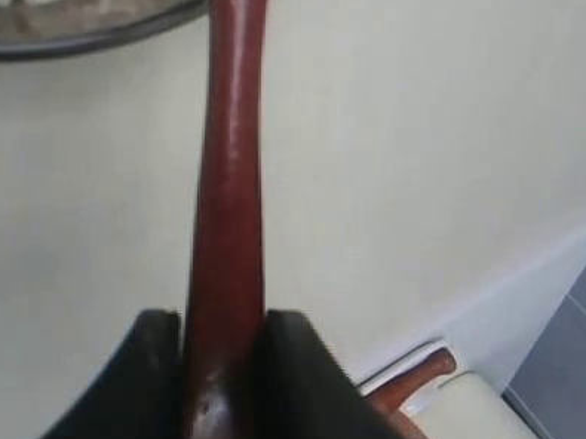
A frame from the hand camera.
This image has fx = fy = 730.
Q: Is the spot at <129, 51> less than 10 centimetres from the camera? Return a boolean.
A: False
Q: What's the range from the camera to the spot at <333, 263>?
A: Around 0.418 metres
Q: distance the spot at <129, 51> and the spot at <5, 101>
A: Around 0.038 metres
